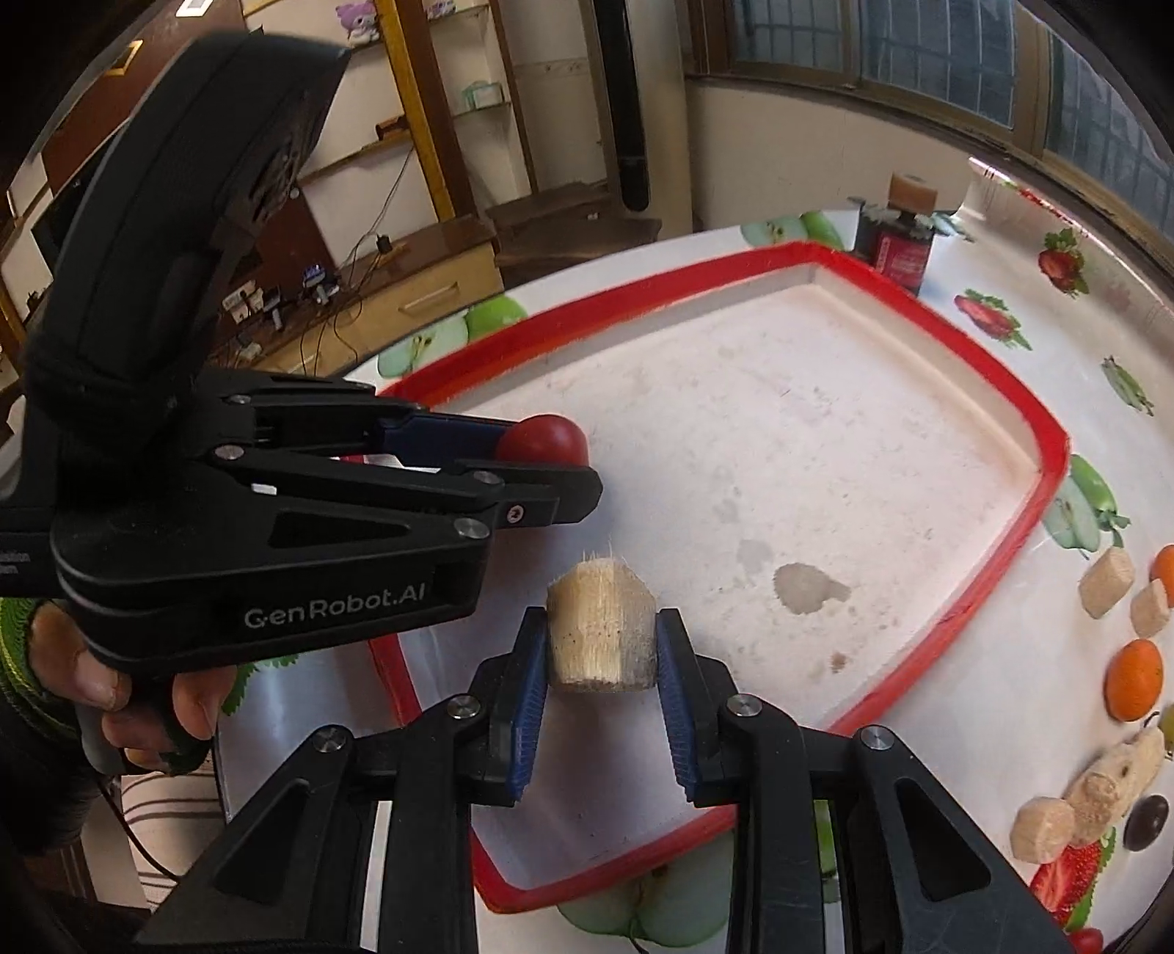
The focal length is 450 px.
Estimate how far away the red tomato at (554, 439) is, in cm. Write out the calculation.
True span ≈ 3.0 cm
Opposite edges: (502, 436), (586, 441)
Span in the image = sqrt((586 - 502)^2 + (441 - 436)^2) = 84 px
Depth = focal length * true span / span in the image = 450 * 3.0 / 84 = 16.1 cm
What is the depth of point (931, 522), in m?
0.149
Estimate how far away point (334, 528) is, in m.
0.070
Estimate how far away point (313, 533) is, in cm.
6.8
